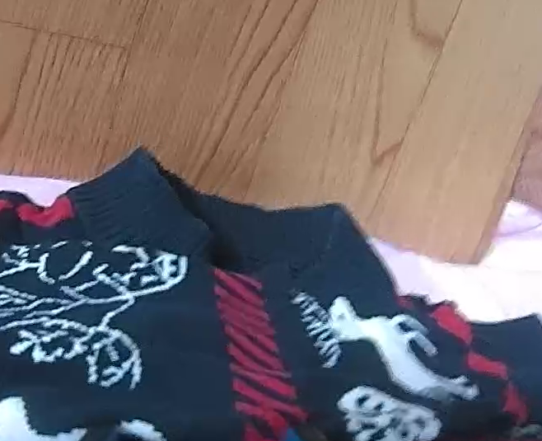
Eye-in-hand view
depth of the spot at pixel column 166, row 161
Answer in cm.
36.7 centimetres.
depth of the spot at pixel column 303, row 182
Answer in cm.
39.8 centimetres.
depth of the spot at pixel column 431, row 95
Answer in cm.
38.7 centimetres.
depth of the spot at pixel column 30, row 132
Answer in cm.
32.6 centimetres.
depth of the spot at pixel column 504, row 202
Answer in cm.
44.0 centimetres.
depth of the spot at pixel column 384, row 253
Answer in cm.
39.7 centimetres.
